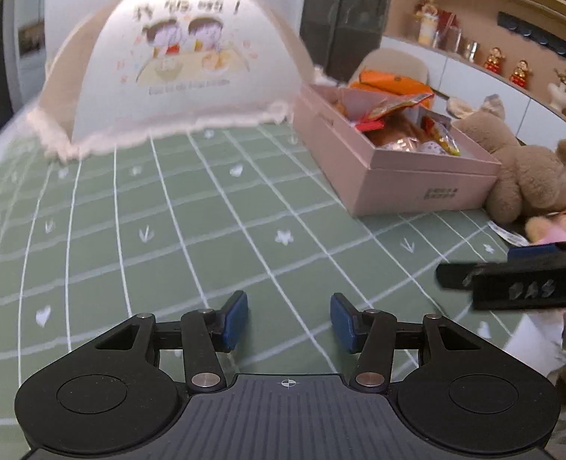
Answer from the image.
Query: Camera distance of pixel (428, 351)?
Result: It's roughly 7.0 cm from the lens.
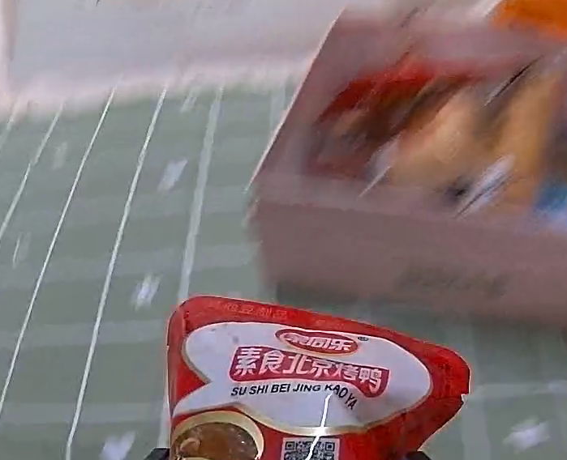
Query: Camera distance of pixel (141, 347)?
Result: It's roughly 31.1 cm from the lens.
